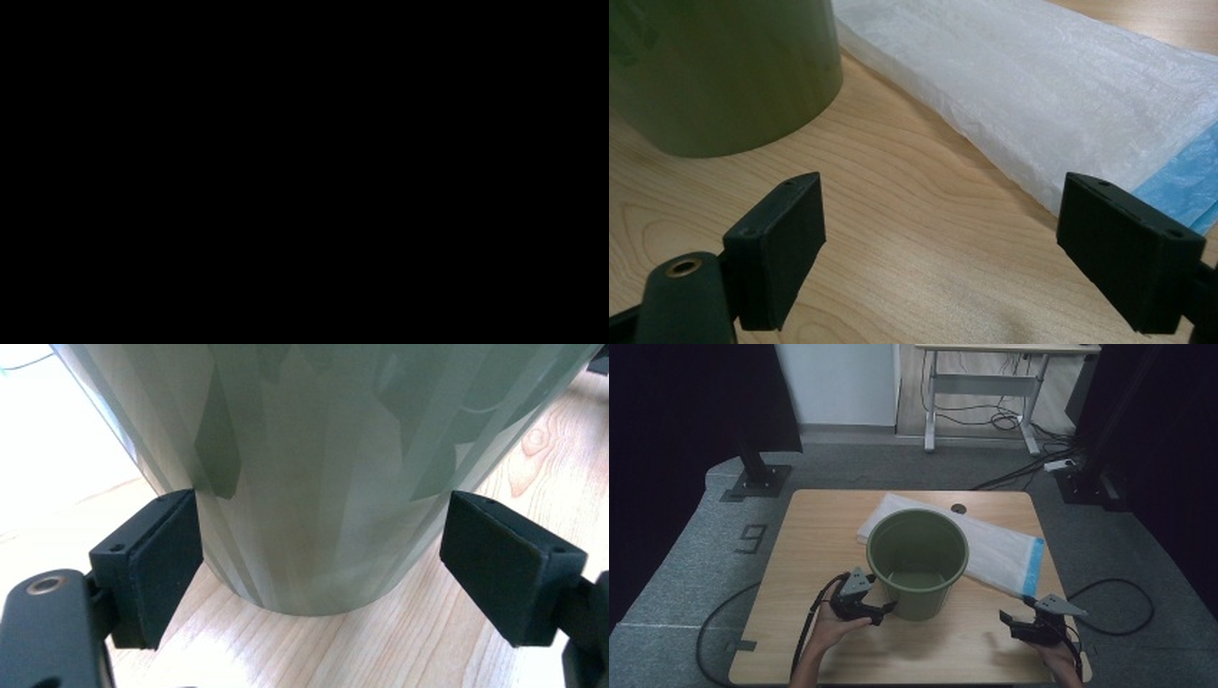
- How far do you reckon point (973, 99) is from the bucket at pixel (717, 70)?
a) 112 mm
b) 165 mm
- b)
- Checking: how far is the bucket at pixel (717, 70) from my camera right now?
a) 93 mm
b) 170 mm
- b)
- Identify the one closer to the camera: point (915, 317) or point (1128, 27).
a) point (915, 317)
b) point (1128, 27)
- a)
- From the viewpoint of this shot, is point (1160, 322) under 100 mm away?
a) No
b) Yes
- b)
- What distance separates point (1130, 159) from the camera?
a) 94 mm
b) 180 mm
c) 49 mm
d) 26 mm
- b)
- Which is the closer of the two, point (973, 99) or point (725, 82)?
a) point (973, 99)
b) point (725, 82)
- b)
